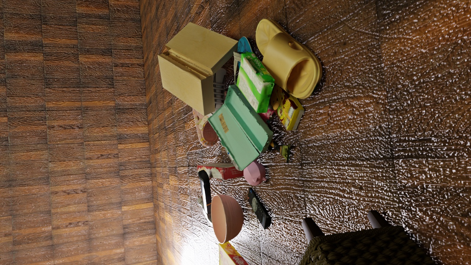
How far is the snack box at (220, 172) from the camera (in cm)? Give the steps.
Opposite edges: (197, 171), (242, 171)
Real span ≈ 15.3 cm
Apparent span = 242 − 197 = 45 px
Focal length ≈ 340 px
Distance = focal length × real span / apparent span = 340 × 15.3 / 45 = 115.6 cm
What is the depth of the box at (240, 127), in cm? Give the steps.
Opposite edges: (226, 95), (267, 148)
Real span ≈ 17.0 cm
Apparent span = √((267 − 226)² + (148 − 95)²) = 67 px
Distance = focal length × real span / apparent span = 340 × 17.0 / 67 = 86.3 cm
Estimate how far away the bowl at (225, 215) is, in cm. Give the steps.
Opposite edges: (217, 194), (228, 241)
Real span ≈ 15.2 cm
Apparent span = √((228 − 217)² + (241 − 194)²) = 48 px
Distance = focal length × real span / apparent span = 340 × 15.2 / 48 = 107.7 cm
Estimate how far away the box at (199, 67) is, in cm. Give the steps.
Opposite edges: (209, 29), (181, 100)
Real span ≈ 24.0 cm
Apparent span = √((209 − 181)² + (100 − 29)²) = 76 px
Distance = focal length × real span / apparent span = 340 × 24.0 / 76 = 107.4 cm
